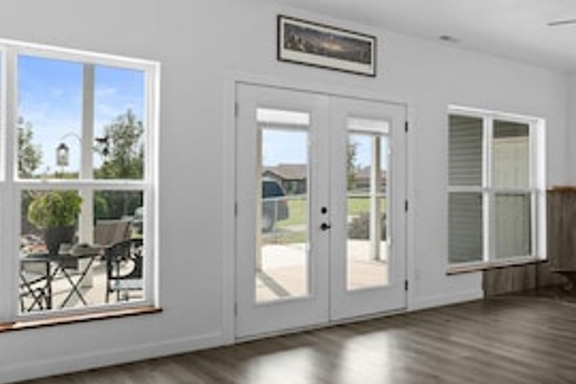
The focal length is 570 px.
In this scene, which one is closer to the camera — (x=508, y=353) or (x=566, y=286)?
(x=508, y=353)

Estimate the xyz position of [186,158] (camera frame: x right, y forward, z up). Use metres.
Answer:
(-0.75, 4.50, 0.26)

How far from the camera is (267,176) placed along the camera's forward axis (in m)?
4.89

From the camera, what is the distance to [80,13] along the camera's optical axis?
4.11 meters

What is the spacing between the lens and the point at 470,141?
6.53 m

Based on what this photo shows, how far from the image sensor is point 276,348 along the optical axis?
179 inches

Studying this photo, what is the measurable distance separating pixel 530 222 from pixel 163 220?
4.88 m

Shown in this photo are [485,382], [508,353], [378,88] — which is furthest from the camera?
[378,88]

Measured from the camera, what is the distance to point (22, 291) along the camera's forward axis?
4.09 metres

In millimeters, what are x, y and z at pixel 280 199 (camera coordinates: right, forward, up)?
(-35, 4953, -58)

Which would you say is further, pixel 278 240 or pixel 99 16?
pixel 278 240

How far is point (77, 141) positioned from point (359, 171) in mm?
2462

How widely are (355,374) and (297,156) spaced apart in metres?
1.99

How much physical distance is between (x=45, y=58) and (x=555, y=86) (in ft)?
19.6

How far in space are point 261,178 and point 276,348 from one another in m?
1.39

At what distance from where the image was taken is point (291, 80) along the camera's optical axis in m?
4.94

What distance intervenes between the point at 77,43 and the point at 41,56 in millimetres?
273

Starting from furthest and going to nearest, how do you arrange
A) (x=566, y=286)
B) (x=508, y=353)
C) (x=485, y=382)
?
(x=566, y=286)
(x=508, y=353)
(x=485, y=382)

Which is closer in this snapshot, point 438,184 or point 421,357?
point 421,357

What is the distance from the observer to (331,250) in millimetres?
5219

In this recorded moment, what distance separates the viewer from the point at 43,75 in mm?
4172

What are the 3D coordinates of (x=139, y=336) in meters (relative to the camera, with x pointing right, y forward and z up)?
(-1.05, 4.34, -1.05)

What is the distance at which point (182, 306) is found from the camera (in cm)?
448
